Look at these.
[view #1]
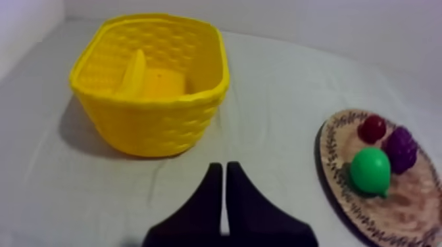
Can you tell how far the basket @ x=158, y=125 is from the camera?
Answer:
~0.280 m
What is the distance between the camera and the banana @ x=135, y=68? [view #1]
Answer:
~0.439 m
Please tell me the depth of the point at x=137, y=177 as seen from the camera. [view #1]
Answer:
~0.313 m
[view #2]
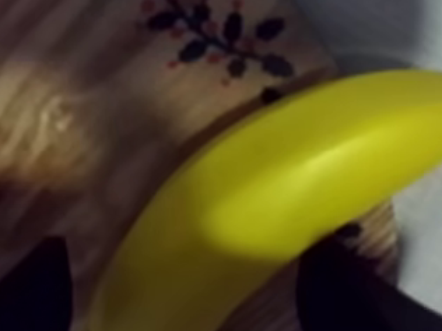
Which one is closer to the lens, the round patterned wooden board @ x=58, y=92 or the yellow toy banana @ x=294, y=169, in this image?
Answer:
the yellow toy banana
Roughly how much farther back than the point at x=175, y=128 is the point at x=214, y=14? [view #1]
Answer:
~0.334 m
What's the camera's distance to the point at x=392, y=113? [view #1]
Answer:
~0.550 m
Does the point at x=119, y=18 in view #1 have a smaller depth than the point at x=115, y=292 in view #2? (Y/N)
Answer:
N
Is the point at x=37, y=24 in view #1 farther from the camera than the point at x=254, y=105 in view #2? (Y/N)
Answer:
Y
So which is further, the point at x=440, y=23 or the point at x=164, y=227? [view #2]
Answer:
the point at x=440, y=23
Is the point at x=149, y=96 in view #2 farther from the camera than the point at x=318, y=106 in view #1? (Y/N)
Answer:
N
